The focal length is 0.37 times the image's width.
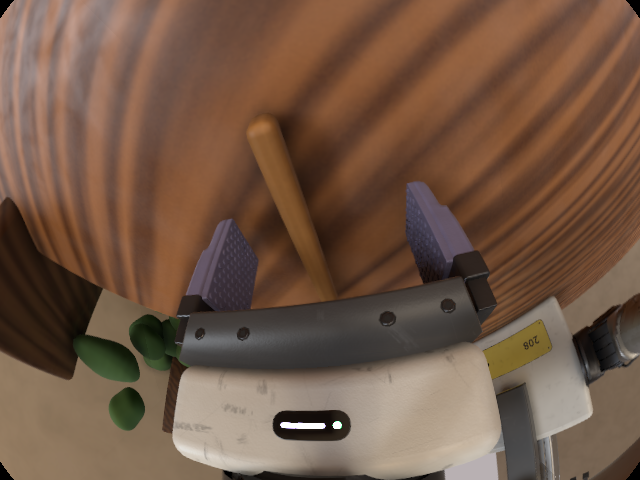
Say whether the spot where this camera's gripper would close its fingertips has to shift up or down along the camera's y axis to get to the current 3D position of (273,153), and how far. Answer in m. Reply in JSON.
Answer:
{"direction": "up", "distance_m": 0.026}

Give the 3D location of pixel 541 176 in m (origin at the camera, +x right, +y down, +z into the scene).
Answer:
(0.166, -0.048, 0.115)

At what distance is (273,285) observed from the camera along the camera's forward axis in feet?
0.642

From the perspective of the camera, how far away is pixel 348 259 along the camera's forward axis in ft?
0.568

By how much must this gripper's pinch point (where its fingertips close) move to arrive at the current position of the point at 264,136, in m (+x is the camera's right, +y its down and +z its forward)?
(-0.023, -0.032, -0.049)

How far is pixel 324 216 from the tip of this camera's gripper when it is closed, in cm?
1.3

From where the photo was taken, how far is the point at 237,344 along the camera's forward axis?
64 millimetres

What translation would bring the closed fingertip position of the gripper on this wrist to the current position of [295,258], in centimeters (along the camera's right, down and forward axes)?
(-2.0, 2.2, 3.9)

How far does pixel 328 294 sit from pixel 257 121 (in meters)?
0.126

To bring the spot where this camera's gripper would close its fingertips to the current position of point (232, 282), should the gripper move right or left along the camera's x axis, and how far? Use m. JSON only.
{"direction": "left", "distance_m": 0.046}

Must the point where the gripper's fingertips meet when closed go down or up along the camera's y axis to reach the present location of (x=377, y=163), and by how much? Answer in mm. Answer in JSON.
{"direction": "up", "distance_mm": 32}

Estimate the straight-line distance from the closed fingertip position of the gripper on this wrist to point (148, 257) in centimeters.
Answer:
15.5

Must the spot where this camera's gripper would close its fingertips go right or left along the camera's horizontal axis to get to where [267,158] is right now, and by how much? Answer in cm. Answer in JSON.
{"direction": "left", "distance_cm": 2.3}

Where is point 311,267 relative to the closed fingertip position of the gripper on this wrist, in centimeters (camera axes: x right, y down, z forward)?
(-0.7, 2.5, 1.1)

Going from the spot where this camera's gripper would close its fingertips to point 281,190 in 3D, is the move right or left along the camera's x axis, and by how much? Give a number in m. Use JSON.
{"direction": "left", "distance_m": 0.019}

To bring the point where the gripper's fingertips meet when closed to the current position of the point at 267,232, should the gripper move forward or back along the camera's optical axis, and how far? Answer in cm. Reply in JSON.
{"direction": "forward", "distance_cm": 1.9}

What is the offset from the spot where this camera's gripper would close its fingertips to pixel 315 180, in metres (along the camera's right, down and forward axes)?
(-0.004, -0.024, -0.008)

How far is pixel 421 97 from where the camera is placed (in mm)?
89

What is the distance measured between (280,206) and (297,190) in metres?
0.011
